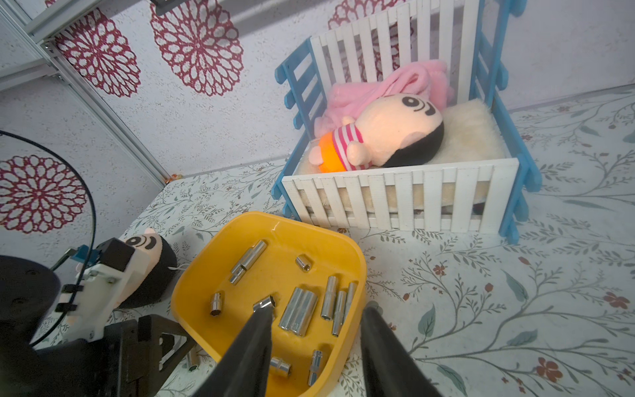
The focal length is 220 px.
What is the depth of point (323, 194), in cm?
32.6
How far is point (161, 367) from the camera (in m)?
0.235
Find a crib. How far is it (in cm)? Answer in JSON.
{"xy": [329, 51], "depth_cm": 43.5}
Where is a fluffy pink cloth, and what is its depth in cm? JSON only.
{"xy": [420, 77], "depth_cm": 31.7}
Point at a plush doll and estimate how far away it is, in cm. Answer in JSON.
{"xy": [395, 134], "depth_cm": 27.5}
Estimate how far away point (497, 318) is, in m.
0.219
